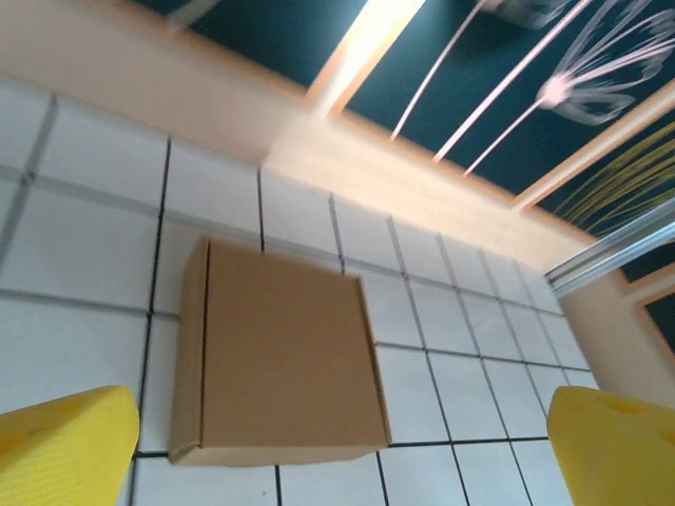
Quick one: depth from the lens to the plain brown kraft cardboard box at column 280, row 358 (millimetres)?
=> Roughly 299 mm from the viewpoint.
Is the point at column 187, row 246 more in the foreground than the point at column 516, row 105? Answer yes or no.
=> yes
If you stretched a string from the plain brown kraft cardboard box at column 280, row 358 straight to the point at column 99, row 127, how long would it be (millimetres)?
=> They're about 276 mm apart.
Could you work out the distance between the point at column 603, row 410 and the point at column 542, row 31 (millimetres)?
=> Close to 421 mm.
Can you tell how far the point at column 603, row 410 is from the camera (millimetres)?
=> Estimated at 77 mm.
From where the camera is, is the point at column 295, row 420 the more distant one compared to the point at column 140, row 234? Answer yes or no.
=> no
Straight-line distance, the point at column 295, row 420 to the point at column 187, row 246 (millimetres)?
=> Best guess: 182 mm.
